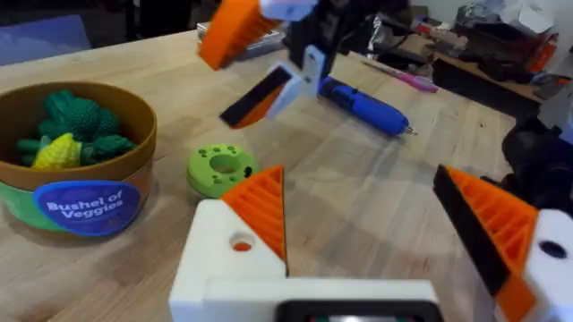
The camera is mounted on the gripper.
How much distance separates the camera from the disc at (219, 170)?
41.4 centimeters

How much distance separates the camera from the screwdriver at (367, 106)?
59.8 centimeters

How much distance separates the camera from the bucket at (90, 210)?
26.7 centimeters

